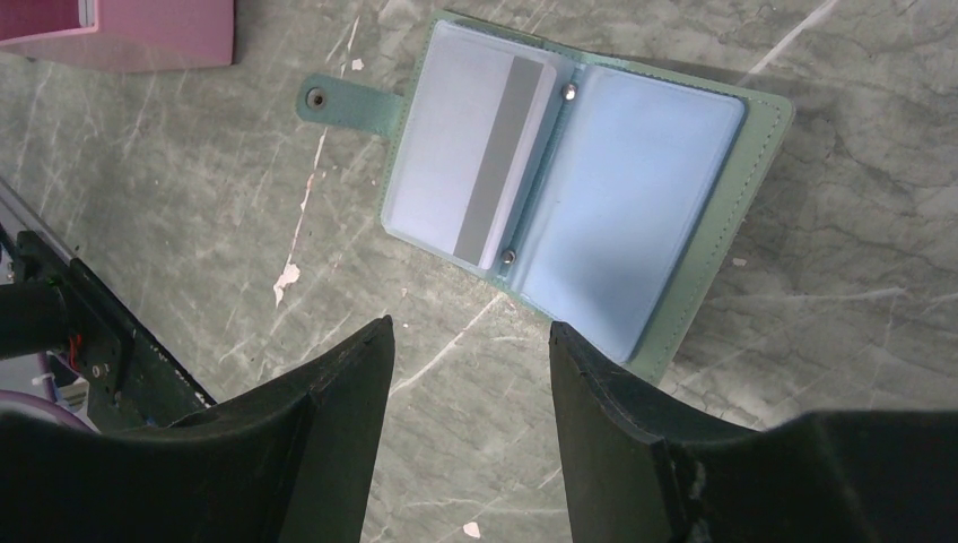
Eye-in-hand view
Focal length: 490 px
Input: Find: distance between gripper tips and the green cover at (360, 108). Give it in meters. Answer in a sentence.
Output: The gap between the jaw tips and the green cover at (360, 108) is about 0.135 meters.
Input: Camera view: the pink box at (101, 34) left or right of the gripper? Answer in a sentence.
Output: From the hand's current position, the pink box at (101, 34) is to the left.
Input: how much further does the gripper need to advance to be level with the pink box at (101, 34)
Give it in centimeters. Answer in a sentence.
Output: The approach depth from the fingertips to the pink box at (101, 34) is about 15.9 centimeters.
